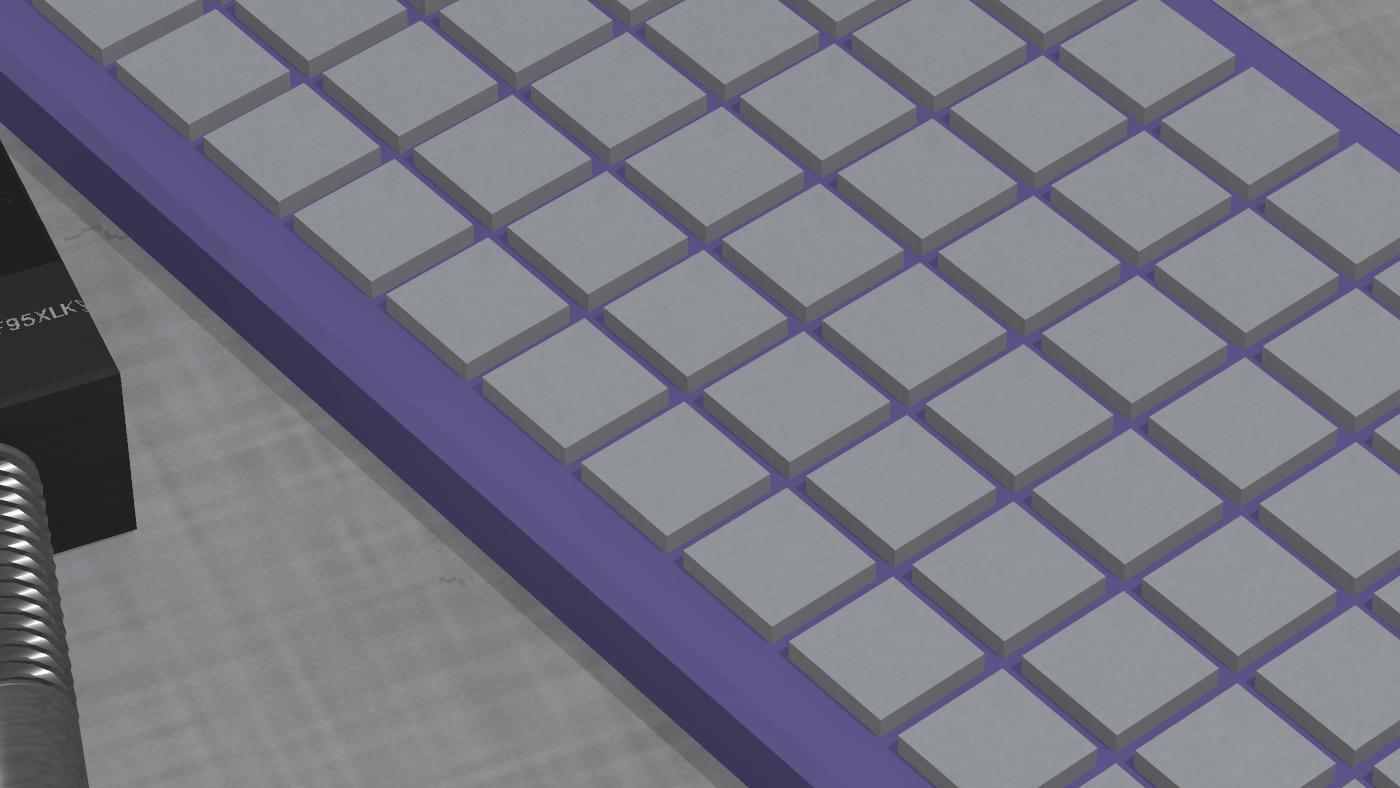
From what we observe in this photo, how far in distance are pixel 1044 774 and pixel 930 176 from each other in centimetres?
10.1

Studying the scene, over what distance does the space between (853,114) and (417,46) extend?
0.058 m

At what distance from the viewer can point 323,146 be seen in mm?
690

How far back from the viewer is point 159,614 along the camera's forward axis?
2.150ft

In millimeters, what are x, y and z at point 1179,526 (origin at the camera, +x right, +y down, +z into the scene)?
(56, 16, 642)

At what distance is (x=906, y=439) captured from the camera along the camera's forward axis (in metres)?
0.652

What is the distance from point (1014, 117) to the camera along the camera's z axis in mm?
694

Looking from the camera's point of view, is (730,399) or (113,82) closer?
(730,399)

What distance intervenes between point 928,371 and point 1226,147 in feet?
0.184

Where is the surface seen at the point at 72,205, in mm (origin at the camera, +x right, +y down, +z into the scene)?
(-81, -24, 707)

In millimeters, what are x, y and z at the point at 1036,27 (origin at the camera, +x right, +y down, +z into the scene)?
(44, -47, 706)

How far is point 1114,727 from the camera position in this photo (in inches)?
24.38

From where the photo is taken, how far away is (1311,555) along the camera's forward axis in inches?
25.23

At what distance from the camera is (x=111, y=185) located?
2.286ft

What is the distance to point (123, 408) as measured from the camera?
650 millimetres

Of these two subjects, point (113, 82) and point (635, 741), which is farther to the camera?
point (113, 82)

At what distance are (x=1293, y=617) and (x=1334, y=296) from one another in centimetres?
5.8

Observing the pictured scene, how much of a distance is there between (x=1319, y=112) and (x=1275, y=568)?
8.4cm

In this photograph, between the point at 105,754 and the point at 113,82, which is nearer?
the point at 105,754

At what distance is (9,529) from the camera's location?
0.631 m

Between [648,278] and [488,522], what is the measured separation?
42mm
